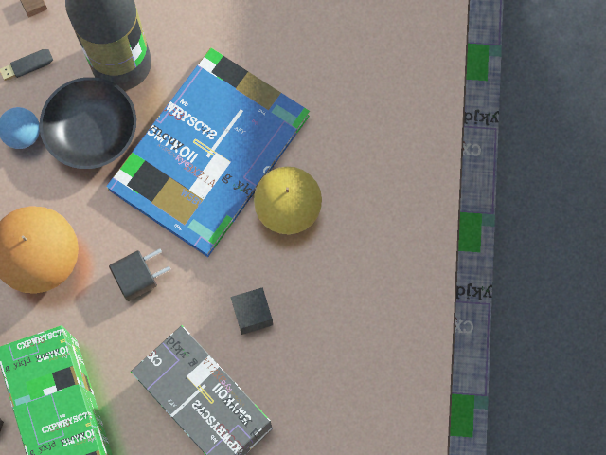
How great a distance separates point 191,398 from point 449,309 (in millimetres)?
261

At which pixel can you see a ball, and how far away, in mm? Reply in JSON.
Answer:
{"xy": [19, 128], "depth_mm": 1195}

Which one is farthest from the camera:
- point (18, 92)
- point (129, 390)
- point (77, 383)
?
point (18, 92)

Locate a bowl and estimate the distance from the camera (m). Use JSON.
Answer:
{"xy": [87, 122], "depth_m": 1.232}

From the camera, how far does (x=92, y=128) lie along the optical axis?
4.038 feet

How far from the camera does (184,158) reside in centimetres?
121.2

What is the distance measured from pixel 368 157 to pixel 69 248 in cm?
29.9

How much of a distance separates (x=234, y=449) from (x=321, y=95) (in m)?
0.366

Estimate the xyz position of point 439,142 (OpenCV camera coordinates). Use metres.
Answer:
(0.133, -0.082, 1.231)

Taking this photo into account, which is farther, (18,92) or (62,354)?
(18,92)

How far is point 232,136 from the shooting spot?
1.217 meters

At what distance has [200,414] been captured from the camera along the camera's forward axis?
3.582ft

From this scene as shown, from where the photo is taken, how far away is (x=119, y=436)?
1.158 meters

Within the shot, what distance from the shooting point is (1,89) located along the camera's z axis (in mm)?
1246

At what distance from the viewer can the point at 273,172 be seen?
1172mm

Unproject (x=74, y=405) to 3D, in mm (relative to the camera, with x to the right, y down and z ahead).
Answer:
(-196, 153, 1088)

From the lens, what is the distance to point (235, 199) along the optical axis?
1.201 meters

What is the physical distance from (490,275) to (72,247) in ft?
2.689
